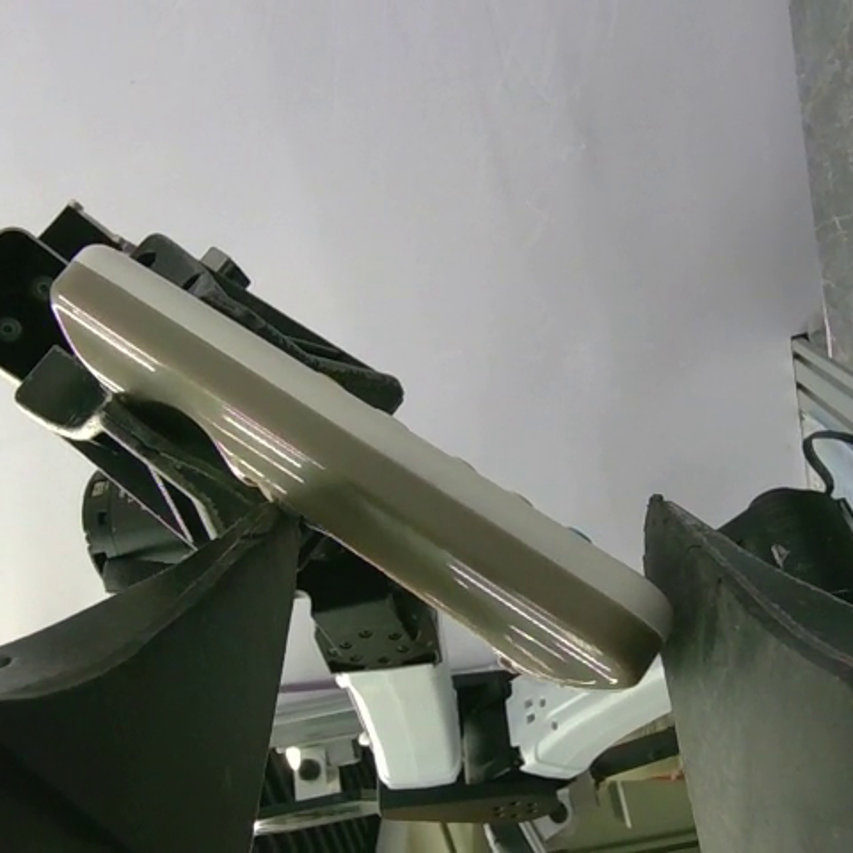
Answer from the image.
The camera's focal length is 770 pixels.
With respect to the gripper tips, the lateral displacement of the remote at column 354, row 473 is 19 mm to the left.
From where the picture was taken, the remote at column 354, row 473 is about 125 mm away.
